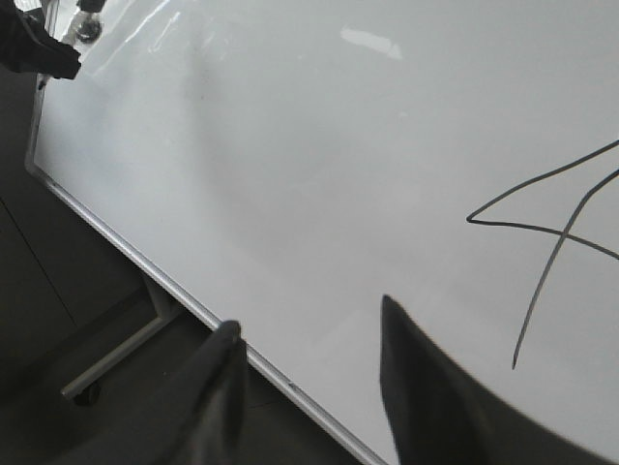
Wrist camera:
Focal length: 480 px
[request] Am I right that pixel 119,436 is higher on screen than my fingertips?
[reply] nope
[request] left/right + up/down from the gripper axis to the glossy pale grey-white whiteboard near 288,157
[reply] left: 2.3 cm; down: 3.4 cm
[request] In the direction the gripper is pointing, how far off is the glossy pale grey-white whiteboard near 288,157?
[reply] 36.1 cm
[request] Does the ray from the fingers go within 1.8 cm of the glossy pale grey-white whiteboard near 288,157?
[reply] nope
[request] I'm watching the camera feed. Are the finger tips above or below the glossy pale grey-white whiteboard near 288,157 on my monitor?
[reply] below
